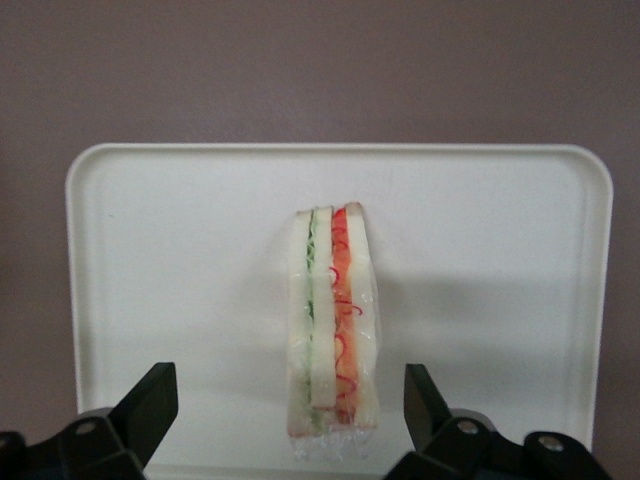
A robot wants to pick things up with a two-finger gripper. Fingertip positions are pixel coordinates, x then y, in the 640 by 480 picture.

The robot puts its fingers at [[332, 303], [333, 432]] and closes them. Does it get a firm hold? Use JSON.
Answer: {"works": false, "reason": "slips"}

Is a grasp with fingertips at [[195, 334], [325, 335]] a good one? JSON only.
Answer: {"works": false, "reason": "finger_hits_object"}

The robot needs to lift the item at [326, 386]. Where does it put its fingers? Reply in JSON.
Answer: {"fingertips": [[268, 350], [401, 331]]}

